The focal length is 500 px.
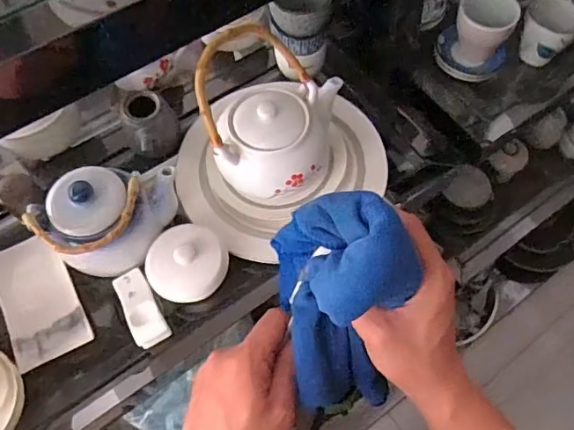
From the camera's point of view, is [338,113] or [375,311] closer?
[375,311]

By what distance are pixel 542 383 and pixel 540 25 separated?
1.405 m

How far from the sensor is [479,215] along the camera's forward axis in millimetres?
1021

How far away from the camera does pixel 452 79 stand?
761 millimetres

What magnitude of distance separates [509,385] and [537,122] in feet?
3.740

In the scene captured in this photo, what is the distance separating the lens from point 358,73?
769 millimetres

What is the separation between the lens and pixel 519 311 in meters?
1.696

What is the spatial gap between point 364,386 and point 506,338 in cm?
159.3

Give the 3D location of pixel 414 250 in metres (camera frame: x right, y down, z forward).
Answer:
(0.083, 0.023, 0.323)

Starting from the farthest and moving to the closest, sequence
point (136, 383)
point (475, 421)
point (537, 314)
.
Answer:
point (537, 314), point (136, 383), point (475, 421)

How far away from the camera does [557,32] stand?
700mm

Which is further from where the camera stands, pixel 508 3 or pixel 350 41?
pixel 350 41

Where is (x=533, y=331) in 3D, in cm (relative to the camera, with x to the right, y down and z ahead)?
(84.9, 39.9, 168.0)

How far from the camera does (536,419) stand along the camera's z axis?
66.83 inches

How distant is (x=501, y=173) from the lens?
1.016m

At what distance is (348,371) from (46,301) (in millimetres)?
388

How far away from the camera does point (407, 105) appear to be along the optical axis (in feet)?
2.482

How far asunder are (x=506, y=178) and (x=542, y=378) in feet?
3.313

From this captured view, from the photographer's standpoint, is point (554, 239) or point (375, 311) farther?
point (554, 239)

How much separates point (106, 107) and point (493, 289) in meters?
1.127

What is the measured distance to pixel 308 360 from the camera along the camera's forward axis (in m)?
0.346

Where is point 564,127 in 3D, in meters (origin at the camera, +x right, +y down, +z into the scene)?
(0.600, -0.190, 1.061)

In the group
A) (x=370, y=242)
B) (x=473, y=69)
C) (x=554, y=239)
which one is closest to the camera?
(x=370, y=242)
